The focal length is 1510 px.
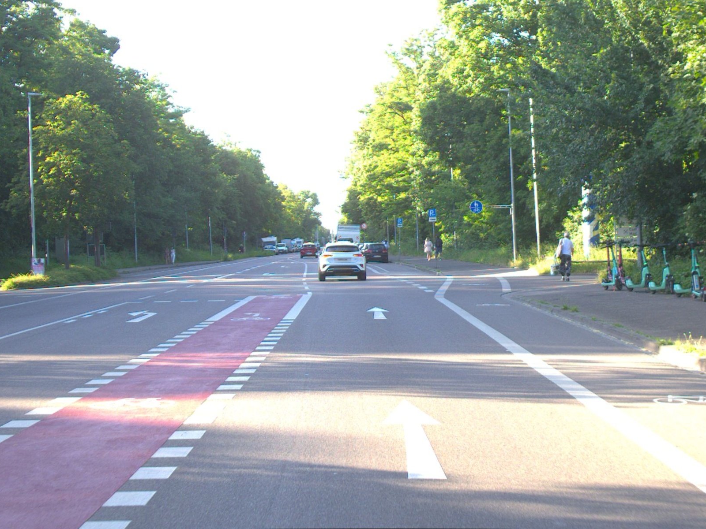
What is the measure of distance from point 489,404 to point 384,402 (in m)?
1.00

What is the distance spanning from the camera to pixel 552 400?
14.6 meters

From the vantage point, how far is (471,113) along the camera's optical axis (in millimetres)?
78088

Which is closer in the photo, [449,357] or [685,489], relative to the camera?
[685,489]

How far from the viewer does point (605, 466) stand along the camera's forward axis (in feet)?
34.3

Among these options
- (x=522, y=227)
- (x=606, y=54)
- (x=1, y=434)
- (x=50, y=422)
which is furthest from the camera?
(x=522, y=227)

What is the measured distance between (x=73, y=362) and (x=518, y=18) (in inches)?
2436

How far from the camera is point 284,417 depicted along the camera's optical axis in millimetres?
13041

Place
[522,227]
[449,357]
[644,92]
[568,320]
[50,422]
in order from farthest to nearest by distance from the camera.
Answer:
[522,227], [644,92], [568,320], [449,357], [50,422]

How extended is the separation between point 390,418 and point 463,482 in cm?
360

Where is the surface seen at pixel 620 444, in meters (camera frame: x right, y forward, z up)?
(2.04, 11.53, -1.37)

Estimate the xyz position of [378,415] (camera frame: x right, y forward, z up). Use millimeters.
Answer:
(220, 13249, -1313)

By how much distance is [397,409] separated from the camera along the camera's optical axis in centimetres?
1365

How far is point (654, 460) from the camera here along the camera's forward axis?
35.0 ft

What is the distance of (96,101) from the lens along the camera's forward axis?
73395 millimetres

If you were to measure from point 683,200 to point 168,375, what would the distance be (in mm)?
25512

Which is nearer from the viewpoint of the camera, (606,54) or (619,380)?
(619,380)

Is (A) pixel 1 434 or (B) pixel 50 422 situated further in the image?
(B) pixel 50 422

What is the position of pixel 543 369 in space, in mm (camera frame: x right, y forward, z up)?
(2285, 18082, -1251)

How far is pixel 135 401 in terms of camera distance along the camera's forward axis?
14.6 meters

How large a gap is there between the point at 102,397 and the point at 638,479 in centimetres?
677

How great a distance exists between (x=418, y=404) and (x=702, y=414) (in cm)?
260

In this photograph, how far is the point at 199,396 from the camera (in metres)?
15.0
